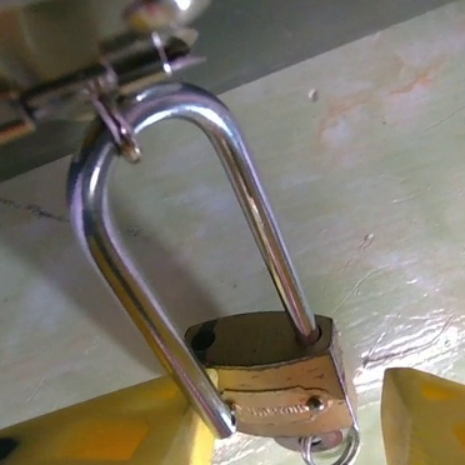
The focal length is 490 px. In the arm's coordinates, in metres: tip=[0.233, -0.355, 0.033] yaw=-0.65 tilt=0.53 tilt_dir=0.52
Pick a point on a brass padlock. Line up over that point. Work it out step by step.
Brass padlock: at (268, 380)
Spot straight below the gripper: (298, 360)
Offset right in the picture ≈ -0.007 m
Offset up in the picture ≈ -0.002 m
Picture right, in the arm's axes = (cos(yaw), sin(yaw)) = (cos(-0.65), sin(-0.65)) = (0.796, -0.605)
Picture up, in the arm's axes = (-sin(yaw), cos(yaw)) = (0.605, 0.796)
Move = offset right · picture right + offset up · picture up = -0.007 · (0.796, -0.605) + (-0.002) · (0.605, 0.796) = (-0.007, 0.003) m
New position = tip + move = (0.233, -0.355) + (-0.007, 0.003) = (0.226, -0.352) m
Distance to move = √((-0.007)² + 0.003²) = 0.008 m
Already lined up (within 0.02 m)? 0.008 < 0.02, so yes
